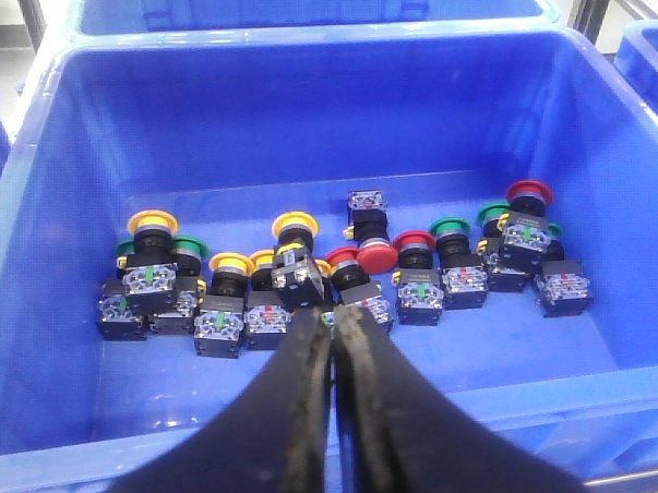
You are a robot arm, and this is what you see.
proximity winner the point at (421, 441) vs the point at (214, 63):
The point at (421, 441).
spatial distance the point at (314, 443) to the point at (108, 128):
431 mm.
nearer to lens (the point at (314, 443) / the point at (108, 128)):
The point at (314, 443).
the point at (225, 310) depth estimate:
418 mm.
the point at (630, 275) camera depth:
402 mm.
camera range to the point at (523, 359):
432 mm.
